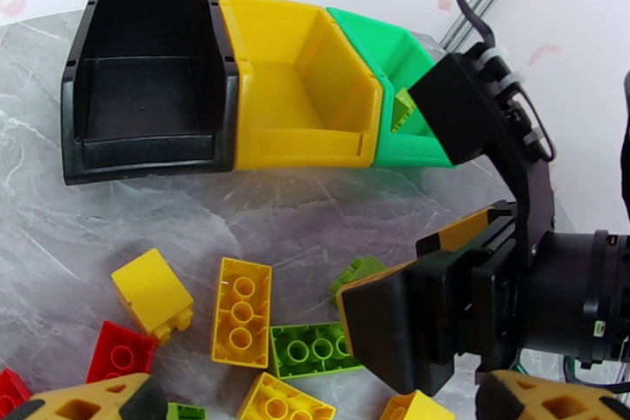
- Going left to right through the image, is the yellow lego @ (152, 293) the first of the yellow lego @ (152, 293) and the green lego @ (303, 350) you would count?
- Yes.
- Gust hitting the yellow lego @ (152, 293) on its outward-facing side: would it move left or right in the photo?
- Right.
